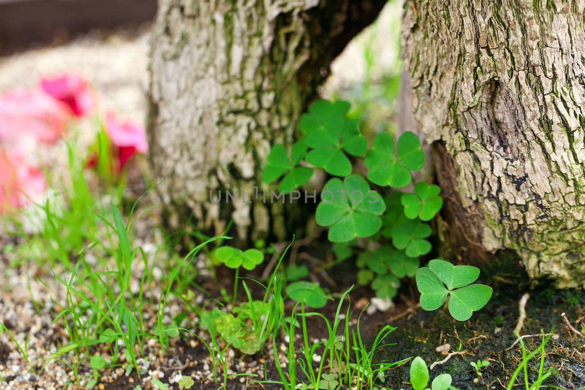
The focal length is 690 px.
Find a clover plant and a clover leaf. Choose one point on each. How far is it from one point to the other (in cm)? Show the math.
Clover plant: pixel (367, 202), depth ≈ 29.3 cm
Clover leaf: pixel (332, 137), depth ≈ 30.7 cm
Gap in the image plane ≈ 3.2 cm
Depth gap = 30.7 - 29.3 = 1.4 cm
Straight-line distance = √(gap in the image plane² + depth gap²) = √(3.2² + 1.4²) = 3.5 cm
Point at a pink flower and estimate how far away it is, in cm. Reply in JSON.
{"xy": [125, 138], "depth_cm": 39.5}
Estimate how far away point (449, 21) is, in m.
0.263
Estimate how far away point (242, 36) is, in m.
0.316
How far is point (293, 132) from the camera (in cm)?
33.8
